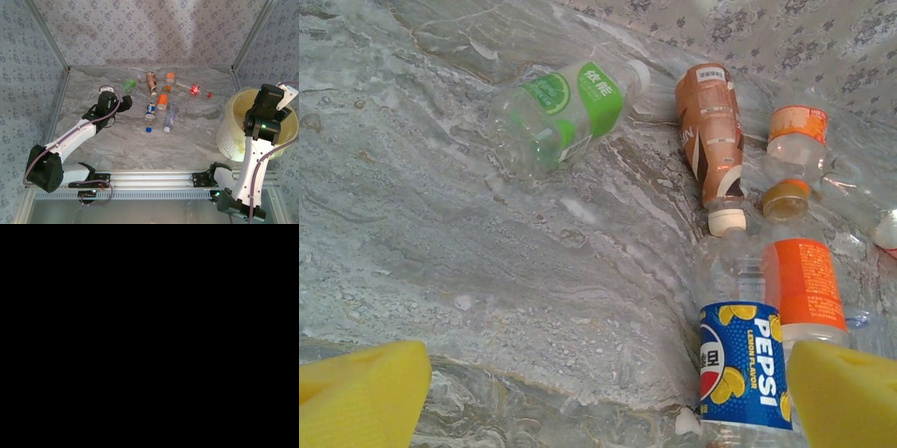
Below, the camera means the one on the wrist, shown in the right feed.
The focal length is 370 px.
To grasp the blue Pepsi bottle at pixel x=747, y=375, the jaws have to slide right.
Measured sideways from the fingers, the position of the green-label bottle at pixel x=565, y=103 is 31 millimetres to the left.
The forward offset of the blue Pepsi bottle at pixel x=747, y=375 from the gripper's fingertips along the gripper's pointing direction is 100 millimetres.
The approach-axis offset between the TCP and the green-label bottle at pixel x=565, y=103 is 214 millimetres.
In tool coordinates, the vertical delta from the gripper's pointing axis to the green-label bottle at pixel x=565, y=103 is 35 millimetres up.
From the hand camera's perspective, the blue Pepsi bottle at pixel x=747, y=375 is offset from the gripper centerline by 115 millimetres down.
